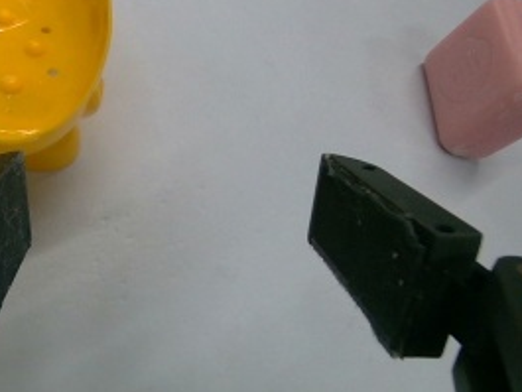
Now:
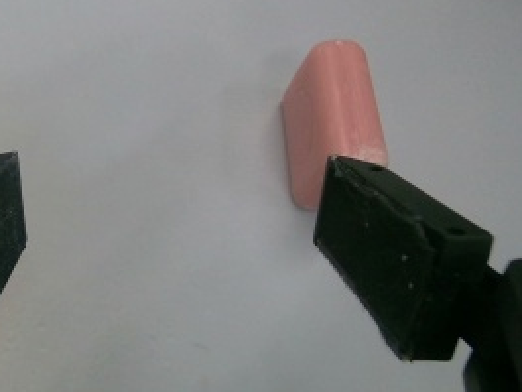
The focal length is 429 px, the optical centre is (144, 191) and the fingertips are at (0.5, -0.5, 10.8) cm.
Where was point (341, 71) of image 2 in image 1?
[520, 20]
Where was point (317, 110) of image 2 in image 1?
[494, 50]
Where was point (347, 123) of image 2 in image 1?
out of view
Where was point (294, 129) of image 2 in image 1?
[442, 81]
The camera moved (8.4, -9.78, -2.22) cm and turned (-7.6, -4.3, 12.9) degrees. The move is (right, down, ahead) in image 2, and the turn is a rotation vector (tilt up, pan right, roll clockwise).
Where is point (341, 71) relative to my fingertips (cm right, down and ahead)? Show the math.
Match in image 1: (520, 20)
Lens distortion: small
Corrected for the turn = (520, 20) rotated by (7.6, 4.3, -12.9) degrees = (553, -165)
Shift in y = -165 - 71 = -236 px
Pixels from centre = -165 - 191 = -356 px
Depth = (focal length * move down - pixels from centre * move ahead) / shift = (429 * (-9.78) - (-356) * (-2.22)) / (-236) = (-4195.62 - 790.32) / (-236) = -4985.94 / (-236) = 21.1 cm
Right of the camera = (x - centre x) * depth / focal length = (341 - 144) * 21.1 / 429 = 9.7 cm
Down from the camera = (y - centre y) * depth / focal length = (71 - 191) * 21.1 / 429 = -5.9 cm
From the fingertips = (right, down, depth) - fingertips = (9.7, -5.9, 21.1) - (0.5, -0.5, 10.8) = (9.2, -5.4, 10.3) cm
Between the fingers? no
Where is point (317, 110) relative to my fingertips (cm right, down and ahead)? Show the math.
Match in image 1: (494, 50)
Lens distortion: small
Corrected for the turn = (494, 50) rotated by (7.6, 4.3, -12.9) degrees = (525, -120)
Shift in y = -120 - 110 = -230 px
Pixels from centre = -120 - 191 = -311 px
Depth = (focal length * move down - pixels from centre * move ahead) / shift = (429 * (-9.78) - (-311) * (-2.22)) / (-230) = (-4195.62 - 690.42) / (-230) = -4886.04 / (-230) = 21.2 cm
Right of the camera = (x - centre x) * depth / focal length = (317 - 144) * 21.2 / 429 = 8.5 cm
Down from the camera = (y - centre y) * depth / focal length = (110 - 191) * 21.2 / 429 = -4.0 cm
From the fingertips = (right, down, depth) - fingertips = (8.5, -4.0, 21.2) - (0.5, -0.5, 10.8) = (8.0, -3.5, 10.4) cm
Between the fingers? no
